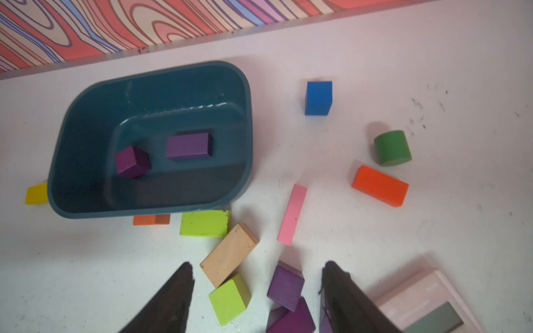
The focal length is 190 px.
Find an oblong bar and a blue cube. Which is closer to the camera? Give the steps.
Oblong bar: at (189, 146), depth ≈ 25.6 cm
Blue cube: at (318, 98), depth ≈ 23.1 cm
Depths: 23.1 < 25.6
Answer: blue cube
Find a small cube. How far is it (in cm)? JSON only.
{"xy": [132, 161], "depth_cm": 25.0}
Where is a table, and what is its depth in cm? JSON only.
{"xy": [375, 72], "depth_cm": 26.0}
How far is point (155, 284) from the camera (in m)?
0.235
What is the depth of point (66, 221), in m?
0.280
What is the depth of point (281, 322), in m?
0.179
